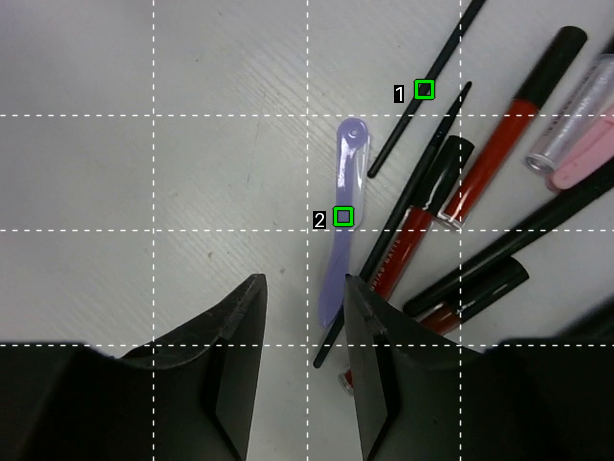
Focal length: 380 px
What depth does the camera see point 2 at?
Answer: 18.8 centimeters
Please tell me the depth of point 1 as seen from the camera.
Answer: 18.2 centimeters
